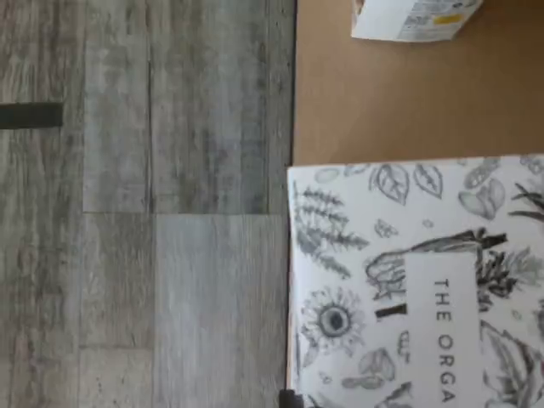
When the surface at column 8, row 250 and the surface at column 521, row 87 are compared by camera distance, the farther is the surface at column 8, row 250.
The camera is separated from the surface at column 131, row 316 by 37.1 centimeters.
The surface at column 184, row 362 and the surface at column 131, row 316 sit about 5.1 centimeters from each other.
